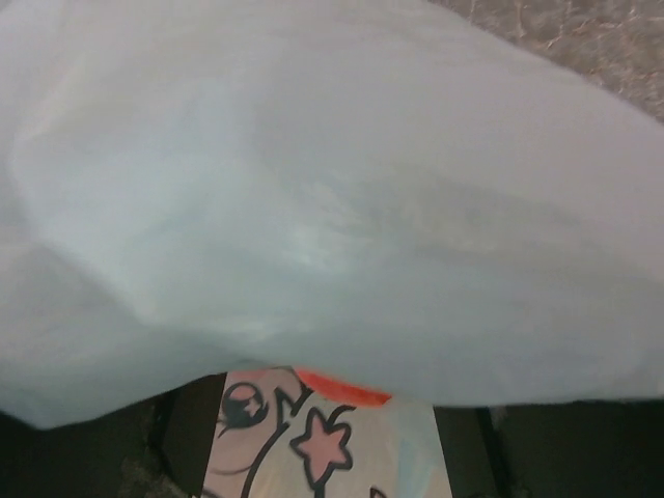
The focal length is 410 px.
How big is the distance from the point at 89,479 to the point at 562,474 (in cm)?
7.3

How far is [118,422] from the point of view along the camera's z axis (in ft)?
0.223

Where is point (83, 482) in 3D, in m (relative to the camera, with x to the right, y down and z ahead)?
(-0.038, 0.036, 0.062)

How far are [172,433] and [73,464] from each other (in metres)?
0.034

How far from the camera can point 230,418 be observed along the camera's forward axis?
0.227m

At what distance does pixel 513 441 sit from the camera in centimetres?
7.2

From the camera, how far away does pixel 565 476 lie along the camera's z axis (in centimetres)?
6.0

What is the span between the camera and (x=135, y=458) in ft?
0.239

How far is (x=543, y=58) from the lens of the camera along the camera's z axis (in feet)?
0.658

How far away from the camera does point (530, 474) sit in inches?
2.67

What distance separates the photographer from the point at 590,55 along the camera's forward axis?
0.203 meters

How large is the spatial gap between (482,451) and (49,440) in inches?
3.10

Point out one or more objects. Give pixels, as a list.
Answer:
- bag (332, 187)

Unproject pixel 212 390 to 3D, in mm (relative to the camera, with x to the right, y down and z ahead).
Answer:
(-35, 42, 120)

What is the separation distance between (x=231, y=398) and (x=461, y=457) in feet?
0.504
